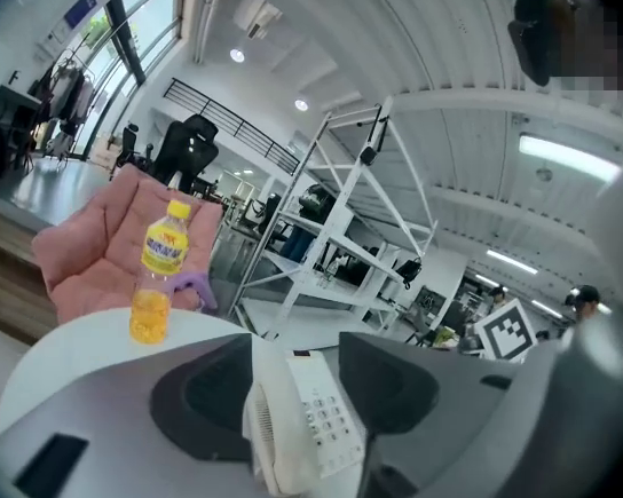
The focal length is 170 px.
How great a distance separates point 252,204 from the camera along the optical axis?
600.6 cm

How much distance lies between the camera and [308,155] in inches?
52.87

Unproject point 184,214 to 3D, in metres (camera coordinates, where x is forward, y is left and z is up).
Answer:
(0.199, 0.173, 0.048)

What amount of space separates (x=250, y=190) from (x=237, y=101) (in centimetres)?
363.6

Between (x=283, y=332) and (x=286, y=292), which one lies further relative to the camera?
(x=286, y=292)

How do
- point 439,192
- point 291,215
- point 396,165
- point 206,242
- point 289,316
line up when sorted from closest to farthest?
point 206,242, point 291,215, point 396,165, point 289,316, point 439,192

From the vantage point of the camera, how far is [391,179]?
5.425 ft

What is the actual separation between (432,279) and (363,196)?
16.145ft

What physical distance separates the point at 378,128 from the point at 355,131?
0.367 meters

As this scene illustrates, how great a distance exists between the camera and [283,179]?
7.021 meters

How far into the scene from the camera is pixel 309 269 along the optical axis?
0.965 metres

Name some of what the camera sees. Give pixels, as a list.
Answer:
- telephone (298, 417)

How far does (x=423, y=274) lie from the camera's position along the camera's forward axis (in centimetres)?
500.9

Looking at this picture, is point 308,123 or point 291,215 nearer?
point 291,215

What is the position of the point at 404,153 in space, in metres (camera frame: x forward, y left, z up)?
(1.185, -0.743, 0.737)

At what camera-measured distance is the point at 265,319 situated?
1319 millimetres

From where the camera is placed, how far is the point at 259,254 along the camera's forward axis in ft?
4.476

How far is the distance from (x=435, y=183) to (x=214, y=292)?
386.6 cm
